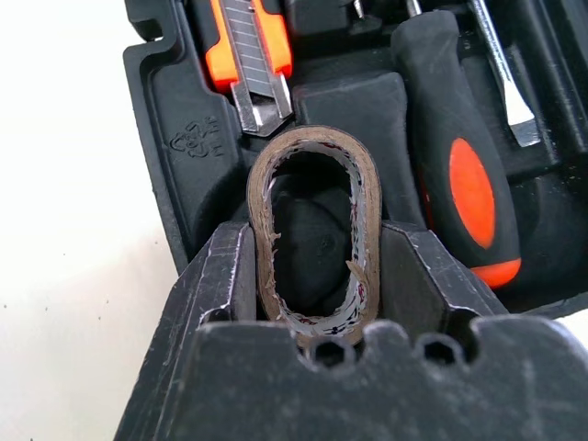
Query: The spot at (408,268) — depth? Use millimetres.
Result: About 76 mm
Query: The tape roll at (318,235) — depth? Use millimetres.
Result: About 108 mm
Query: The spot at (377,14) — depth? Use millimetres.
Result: About 128 mm
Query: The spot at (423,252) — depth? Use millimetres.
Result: About 75 mm
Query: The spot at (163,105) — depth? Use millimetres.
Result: About 112 mm
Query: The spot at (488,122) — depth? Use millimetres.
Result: About 123 mm
